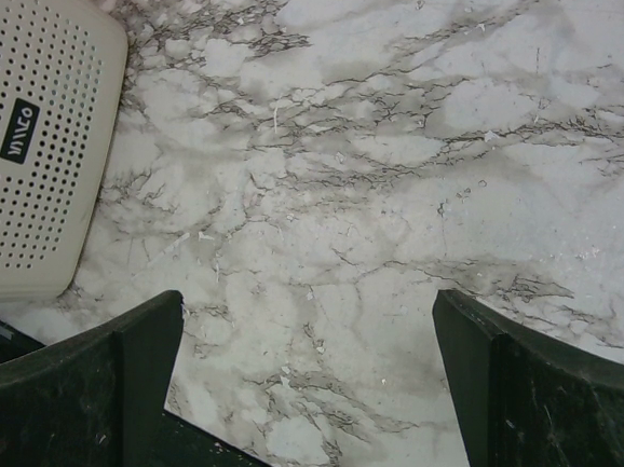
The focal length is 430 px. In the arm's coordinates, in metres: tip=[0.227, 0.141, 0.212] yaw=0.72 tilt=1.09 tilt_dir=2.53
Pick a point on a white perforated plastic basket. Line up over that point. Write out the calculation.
White perforated plastic basket: pixel (53, 53)
Going straight down, the gripper lands at: (422, 305)
Offset right in the picture ~ -0.322 m
Offset up in the picture ~ 0.244 m
Picture right, in the arm's axes = (cos(yaw), sin(yaw)) = (cos(0.72), sin(0.72)) = (0.752, 0.659)
Picture up, in the arm's axes = (-sin(yaw), cos(yaw)) = (-0.659, 0.752)
Move = offset right * picture right + offset up * picture up = -0.322 * (0.752, 0.659) + 0.244 * (-0.659, 0.752) = (-0.403, -0.029) m
Goal = tip + move = (0.227, 0.141) + (-0.403, -0.029) = (-0.176, 0.112) m
Distance to move = sqrt((-0.403)**2 + (-0.029)**2) = 0.404 m
Lined up before the move (within 0.02 m)? 0.404 >= 0.02, so no
